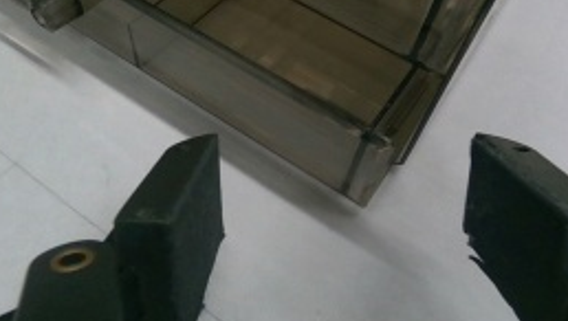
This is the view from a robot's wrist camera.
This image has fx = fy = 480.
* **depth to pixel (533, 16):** 18 cm.
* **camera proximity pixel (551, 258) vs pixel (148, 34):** Pixel (551, 258).
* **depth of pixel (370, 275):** 12 cm.
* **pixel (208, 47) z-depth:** 12 cm.
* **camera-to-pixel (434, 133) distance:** 15 cm.
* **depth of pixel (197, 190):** 8 cm.
